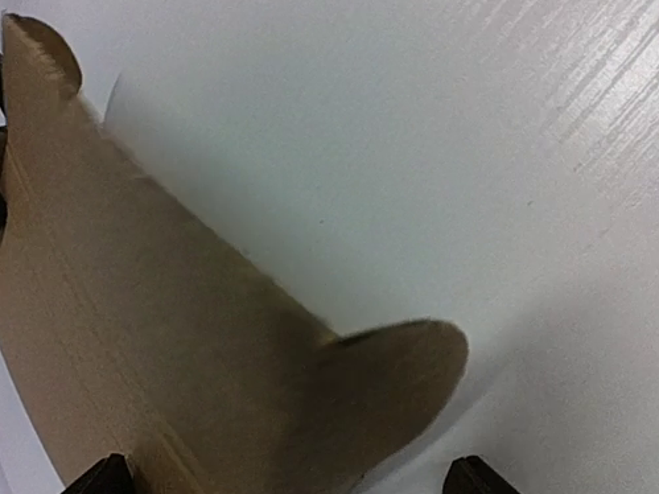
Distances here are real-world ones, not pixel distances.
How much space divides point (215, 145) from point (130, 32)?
0.306 feet

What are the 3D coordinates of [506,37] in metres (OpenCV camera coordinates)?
(0.041, -0.048, 0.091)

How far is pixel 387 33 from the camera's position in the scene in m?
0.108

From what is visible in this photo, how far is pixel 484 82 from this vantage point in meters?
0.095

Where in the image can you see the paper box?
[145,330]

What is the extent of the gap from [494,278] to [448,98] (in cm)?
4.3

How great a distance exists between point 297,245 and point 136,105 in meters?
0.107

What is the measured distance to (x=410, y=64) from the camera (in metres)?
0.105

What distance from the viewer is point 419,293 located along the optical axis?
0.106 m

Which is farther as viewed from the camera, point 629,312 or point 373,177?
point 373,177

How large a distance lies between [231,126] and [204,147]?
0.015m

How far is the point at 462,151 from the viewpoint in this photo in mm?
99

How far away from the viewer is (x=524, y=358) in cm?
9.1

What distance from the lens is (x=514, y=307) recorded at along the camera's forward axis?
93 millimetres

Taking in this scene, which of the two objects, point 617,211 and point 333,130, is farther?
point 333,130

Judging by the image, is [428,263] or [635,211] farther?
[428,263]

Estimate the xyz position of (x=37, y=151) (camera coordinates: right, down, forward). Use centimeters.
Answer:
(-9.5, -3.2, 12.4)

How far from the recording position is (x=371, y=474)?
11.3 cm
